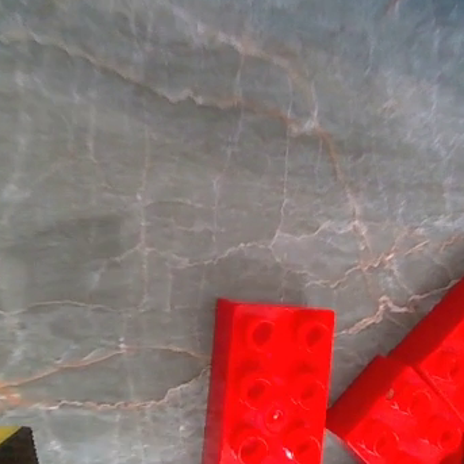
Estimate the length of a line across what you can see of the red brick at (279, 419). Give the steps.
Real size ~ 3.4 cm
Edge pixels: (209, 414), (325, 423)
Size in the image = sqrt((325 - 209)**2 + (423 - 414)**2) = 116 px
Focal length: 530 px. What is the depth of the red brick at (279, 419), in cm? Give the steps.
Distance from the camera = focal length * real size / size in the image = 530 * 3.4 / 116 = 15.5 cm
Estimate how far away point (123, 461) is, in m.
0.16
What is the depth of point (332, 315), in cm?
15.8
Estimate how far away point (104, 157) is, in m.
0.16
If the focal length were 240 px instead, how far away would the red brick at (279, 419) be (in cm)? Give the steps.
Distance from the camera = focal length * real size / size in the image = 240 * 3.4 / 116 = 7.0 cm
